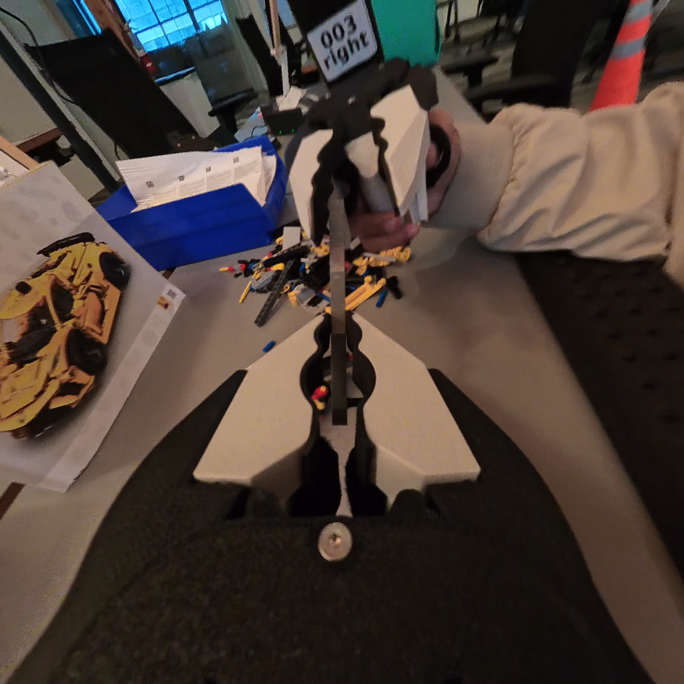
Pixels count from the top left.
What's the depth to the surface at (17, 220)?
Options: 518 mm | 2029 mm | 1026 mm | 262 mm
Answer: 262 mm
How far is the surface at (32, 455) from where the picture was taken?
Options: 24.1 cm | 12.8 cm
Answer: 24.1 cm
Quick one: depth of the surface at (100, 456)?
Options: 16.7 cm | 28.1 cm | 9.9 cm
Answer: 28.1 cm
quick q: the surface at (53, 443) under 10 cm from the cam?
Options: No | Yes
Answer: No
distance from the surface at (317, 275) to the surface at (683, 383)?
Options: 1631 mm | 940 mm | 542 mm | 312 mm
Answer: 312 mm
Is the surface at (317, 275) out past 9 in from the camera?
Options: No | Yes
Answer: Yes
